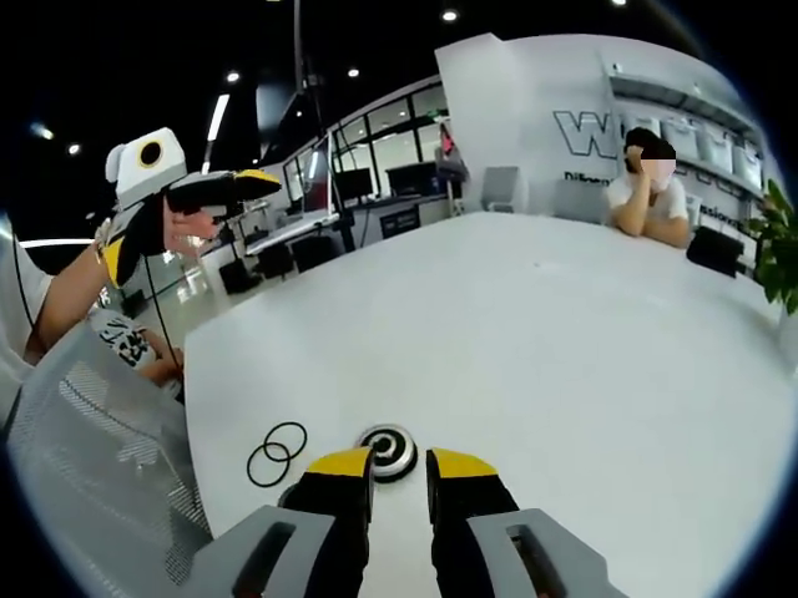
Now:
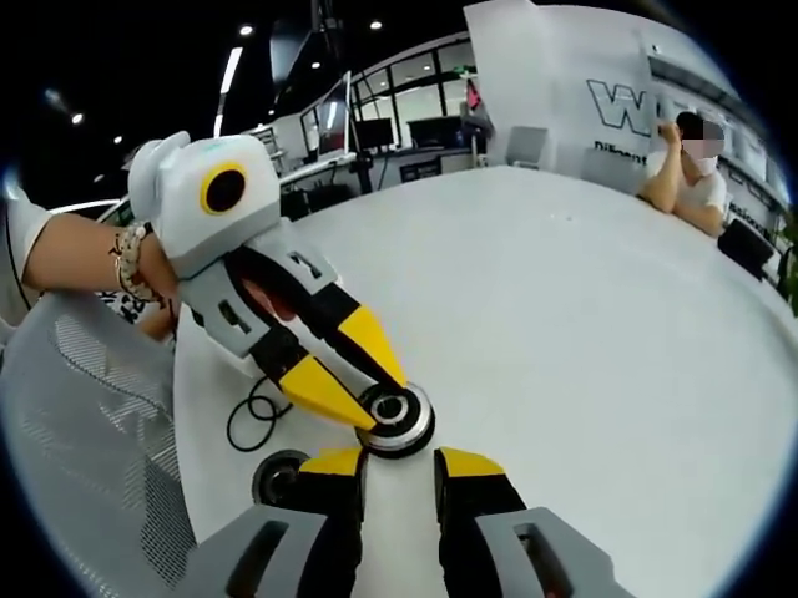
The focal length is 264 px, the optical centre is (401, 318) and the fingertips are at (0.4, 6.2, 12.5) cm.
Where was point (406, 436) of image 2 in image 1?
[395, 465]
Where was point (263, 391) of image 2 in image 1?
[276, 438]
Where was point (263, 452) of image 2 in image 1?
[281, 487]
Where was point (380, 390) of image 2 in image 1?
[374, 432]
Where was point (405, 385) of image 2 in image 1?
[393, 427]
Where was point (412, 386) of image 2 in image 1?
[398, 428]
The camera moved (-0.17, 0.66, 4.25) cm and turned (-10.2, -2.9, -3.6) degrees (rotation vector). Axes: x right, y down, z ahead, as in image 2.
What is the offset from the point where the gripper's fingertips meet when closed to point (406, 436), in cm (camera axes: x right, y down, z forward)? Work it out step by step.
Same point in image 1: (395, 465)
Lens distortion: too large to triangulate
Estimated depth ≈ 11.8 cm
Right of the camera ≈ 0.2 cm
Down from the camera ≈ 5.7 cm
From the fingertips = (right, down, depth) - fingertips = (0.2, 5.7, 11.8) - (0.4, 6.2, 12.5) = (-0.2, -0.5, -0.7) cm
Is that point where the fingertips would close? yes
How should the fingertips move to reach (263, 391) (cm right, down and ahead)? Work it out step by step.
Same point in image 1: (276, 438)
Lens distortion: too large to triangulate
Estimated depth ≈ 17.3 cm
Right of the camera ≈ -10.3 cm
Down from the camera ≈ 5.5 cm
From the fingertips = (right, down, depth) - fingertips = (-10.3, 5.5, 17.3) - (0.4, 6.2, 12.5) = (-10.7, -0.7, 4.8) cm
Is that point where the fingertips would close? no
